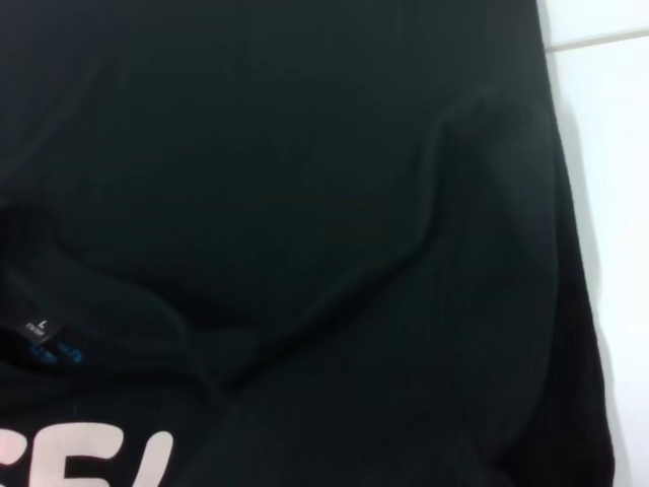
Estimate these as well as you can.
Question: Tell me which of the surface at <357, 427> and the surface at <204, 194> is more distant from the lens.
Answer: surface at <204, 194>

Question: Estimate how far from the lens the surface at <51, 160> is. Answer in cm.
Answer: 37.1

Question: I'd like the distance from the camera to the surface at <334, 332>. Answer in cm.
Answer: 29.0

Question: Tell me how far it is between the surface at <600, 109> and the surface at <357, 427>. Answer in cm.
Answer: 18.5

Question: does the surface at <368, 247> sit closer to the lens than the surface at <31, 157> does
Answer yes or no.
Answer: yes

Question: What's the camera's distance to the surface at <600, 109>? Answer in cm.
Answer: 29.1

